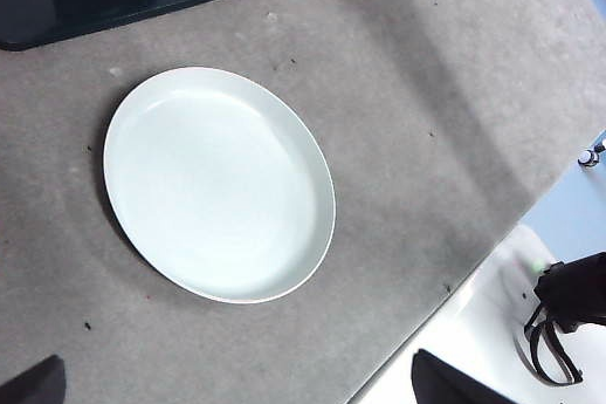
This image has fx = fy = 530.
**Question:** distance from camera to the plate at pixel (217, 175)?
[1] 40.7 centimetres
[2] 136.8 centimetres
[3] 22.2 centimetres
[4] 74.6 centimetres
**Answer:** 1

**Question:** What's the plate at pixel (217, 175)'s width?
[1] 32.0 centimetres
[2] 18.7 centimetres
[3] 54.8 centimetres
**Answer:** 2

